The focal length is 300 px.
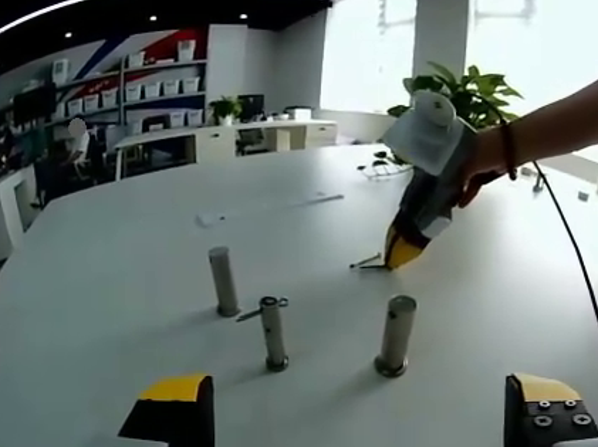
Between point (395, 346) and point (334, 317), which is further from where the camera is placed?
point (334, 317)

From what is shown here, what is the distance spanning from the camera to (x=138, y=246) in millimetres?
422

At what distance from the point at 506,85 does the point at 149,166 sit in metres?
4.258

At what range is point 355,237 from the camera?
433 millimetres

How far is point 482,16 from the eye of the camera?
6.191 ft

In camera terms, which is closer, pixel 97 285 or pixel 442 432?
pixel 442 432

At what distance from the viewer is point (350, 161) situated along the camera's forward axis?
3.283ft

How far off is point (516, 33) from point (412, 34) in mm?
1313

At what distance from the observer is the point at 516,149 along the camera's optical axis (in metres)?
0.220

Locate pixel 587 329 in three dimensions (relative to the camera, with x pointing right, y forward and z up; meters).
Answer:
(0.312, 0.200, -0.114)

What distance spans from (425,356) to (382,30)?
3963mm

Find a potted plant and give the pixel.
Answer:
(453, 94)

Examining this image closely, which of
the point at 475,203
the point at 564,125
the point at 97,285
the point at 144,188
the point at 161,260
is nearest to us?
the point at 564,125

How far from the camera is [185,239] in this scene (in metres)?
0.441

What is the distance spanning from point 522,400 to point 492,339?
0.196 metres

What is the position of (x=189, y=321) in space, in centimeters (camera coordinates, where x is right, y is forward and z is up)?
(-10.9, 26.7, -9.1)

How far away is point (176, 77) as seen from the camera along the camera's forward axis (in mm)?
4401

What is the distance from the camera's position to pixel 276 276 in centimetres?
34.3
